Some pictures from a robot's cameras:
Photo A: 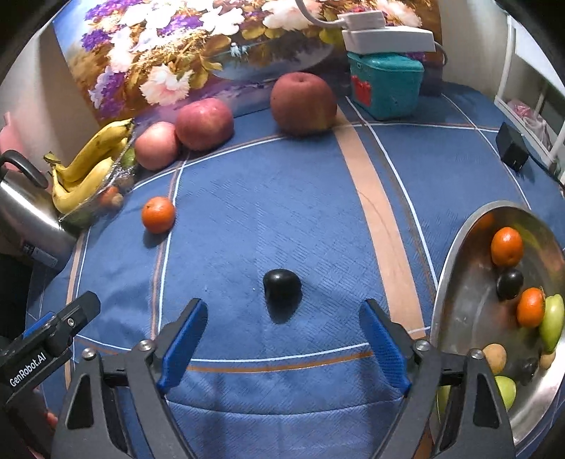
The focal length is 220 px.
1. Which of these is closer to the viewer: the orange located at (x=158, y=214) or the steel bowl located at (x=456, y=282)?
the steel bowl
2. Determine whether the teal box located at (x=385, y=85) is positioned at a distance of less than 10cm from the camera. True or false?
false
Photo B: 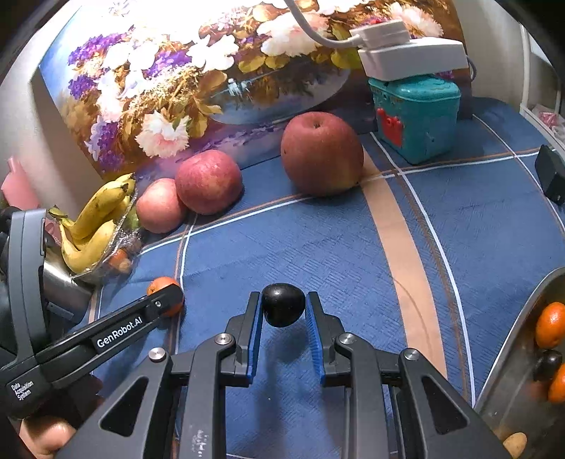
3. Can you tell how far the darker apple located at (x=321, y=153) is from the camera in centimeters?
15.7cm
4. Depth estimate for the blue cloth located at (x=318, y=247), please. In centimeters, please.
17.2cm
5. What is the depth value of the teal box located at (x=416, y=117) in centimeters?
14.0cm
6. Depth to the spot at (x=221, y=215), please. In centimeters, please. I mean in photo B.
23.4cm
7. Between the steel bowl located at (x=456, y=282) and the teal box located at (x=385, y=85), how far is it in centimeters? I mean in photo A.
21.7cm
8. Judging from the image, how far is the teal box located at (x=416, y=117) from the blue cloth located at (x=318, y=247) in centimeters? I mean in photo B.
15.0cm
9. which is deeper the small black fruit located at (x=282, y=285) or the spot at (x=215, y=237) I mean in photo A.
the spot at (x=215, y=237)
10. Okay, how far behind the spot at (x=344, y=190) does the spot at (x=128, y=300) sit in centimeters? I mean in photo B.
4.0cm
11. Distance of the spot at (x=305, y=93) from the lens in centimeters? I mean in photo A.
18.1cm
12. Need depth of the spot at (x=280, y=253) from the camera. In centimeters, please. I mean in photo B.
18.2cm
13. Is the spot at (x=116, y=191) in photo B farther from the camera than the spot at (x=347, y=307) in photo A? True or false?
true
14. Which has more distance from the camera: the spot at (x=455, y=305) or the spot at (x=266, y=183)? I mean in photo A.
the spot at (x=266, y=183)
